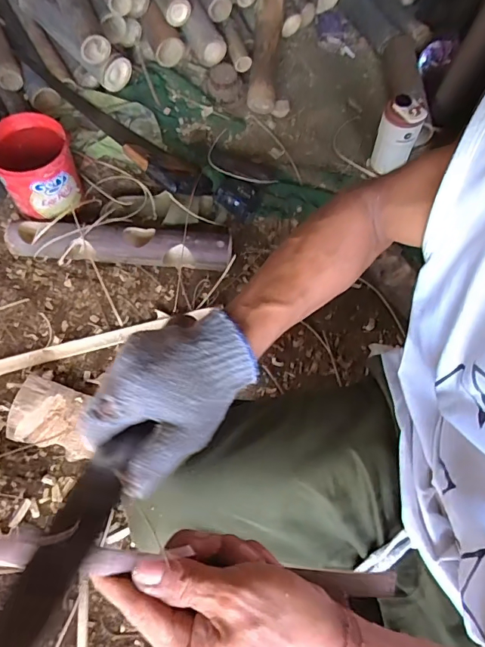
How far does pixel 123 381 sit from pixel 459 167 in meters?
0.273

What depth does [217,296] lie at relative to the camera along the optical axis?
844 millimetres

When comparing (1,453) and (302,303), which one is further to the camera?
(1,453)

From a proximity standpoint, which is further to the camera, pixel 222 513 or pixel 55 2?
pixel 55 2

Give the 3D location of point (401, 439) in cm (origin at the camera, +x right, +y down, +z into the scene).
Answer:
(16.7, 12.1, 47.0)

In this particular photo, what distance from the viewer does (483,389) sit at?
33.8cm

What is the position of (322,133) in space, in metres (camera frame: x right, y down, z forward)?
(0.184, -0.439, 1.037)

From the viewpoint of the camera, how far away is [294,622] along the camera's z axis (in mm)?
235

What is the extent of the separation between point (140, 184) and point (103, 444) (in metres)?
0.725

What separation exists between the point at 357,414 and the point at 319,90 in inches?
35.74

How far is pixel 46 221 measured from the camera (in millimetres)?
872

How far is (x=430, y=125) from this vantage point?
3.137 feet

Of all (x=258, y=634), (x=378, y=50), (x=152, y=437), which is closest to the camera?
(x=258, y=634)

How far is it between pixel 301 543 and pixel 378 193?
34.7 cm

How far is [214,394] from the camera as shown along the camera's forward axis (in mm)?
341

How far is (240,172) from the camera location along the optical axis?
923 mm

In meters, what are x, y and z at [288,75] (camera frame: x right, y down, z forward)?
(0.109, -0.591, 1.068)

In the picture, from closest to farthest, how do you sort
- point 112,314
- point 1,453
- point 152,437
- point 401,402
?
point 152,437 < point 401,402 < point 1,453 < point 112,314

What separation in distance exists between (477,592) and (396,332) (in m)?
0.532

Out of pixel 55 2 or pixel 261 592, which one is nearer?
pixel 261 592

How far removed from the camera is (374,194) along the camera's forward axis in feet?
1.324

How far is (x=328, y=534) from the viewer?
481 millimetres

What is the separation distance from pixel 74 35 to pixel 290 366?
0.794 meters
